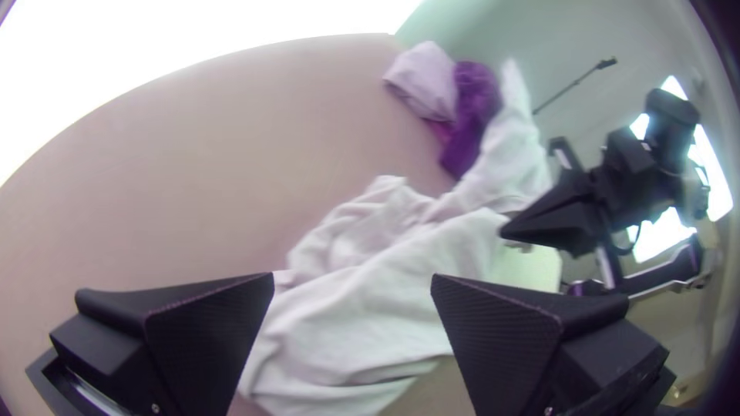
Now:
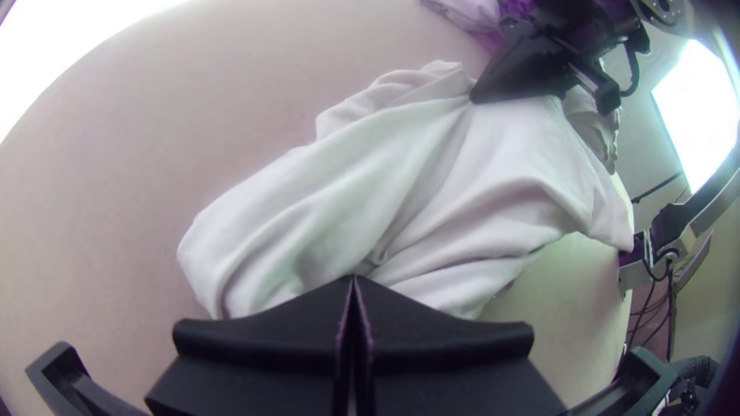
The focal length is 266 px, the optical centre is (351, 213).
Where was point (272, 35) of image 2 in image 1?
[252, 144]
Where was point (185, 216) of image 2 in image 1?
hidden
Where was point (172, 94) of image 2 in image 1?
[174, 204]
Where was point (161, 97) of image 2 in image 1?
[164, 205]
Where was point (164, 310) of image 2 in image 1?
hidden
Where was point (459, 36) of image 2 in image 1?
[415, 124]
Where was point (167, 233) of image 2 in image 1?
hidden
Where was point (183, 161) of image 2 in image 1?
[194, 272]
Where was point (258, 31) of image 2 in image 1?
[240, 137]
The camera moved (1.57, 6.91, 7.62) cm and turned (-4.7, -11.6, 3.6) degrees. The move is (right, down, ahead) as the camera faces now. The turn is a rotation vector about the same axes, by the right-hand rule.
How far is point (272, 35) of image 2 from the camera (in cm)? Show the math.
Match in image 1: (252, 144)
Lens distortion: too large to triangulate
Depth by eye ≈ 18.8 cm
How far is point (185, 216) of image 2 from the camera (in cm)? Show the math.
Match in image 1: hidden, so can't triangulate
Depth by eye ≈ 12.4 cm
